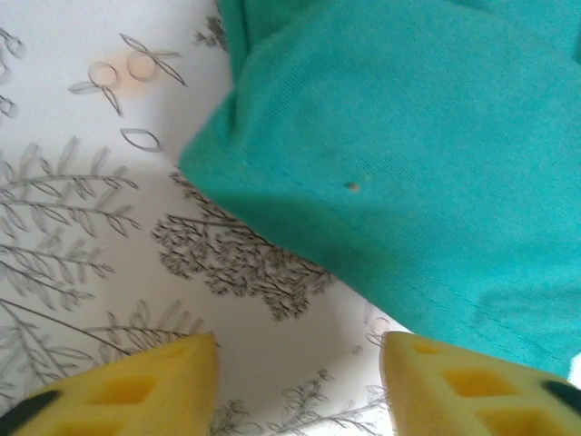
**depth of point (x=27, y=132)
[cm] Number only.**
8.1

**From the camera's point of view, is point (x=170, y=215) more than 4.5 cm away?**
yes

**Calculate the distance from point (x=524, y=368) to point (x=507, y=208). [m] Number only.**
0.049

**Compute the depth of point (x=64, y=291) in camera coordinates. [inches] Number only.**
3.3

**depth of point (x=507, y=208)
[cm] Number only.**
10.2

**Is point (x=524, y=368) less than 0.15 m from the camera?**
yes

